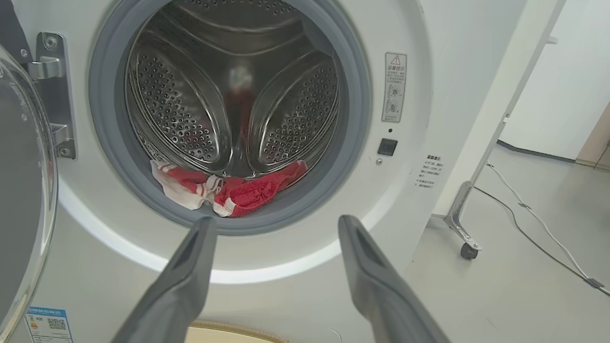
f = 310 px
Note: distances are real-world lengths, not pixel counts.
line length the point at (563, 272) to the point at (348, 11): 1.375m
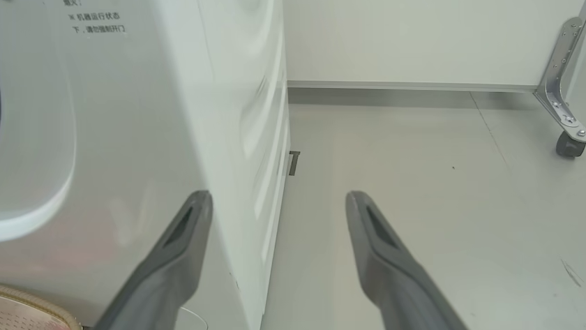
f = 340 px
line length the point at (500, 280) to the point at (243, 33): 0.528m
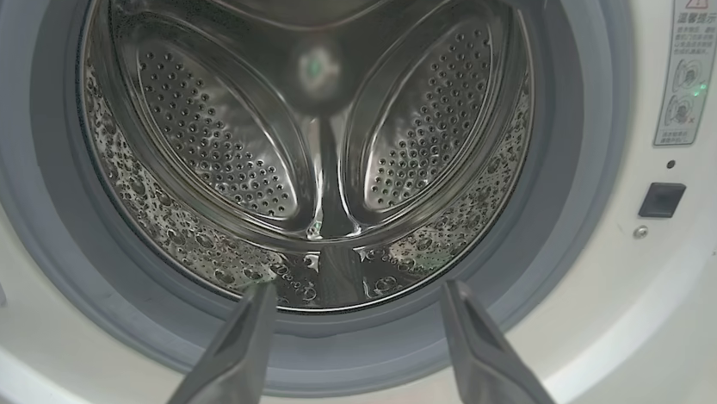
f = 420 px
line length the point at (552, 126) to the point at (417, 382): 0.190m
